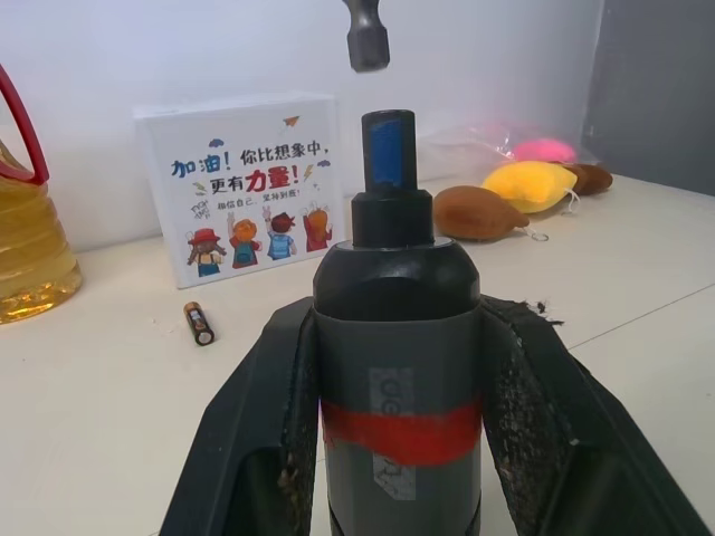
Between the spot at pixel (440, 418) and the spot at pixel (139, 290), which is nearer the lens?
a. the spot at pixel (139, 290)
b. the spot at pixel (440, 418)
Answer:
b
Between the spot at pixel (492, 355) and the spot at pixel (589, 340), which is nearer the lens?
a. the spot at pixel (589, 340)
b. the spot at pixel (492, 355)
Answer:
b
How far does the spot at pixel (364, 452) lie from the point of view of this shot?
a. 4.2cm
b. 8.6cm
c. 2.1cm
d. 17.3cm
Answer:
b
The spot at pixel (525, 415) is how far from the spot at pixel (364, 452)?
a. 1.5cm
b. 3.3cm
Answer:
b
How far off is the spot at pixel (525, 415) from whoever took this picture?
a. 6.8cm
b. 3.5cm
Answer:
a
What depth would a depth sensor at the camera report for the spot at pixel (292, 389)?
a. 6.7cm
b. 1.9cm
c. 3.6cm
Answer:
a
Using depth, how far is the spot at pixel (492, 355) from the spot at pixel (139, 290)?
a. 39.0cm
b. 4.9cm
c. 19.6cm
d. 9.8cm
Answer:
a
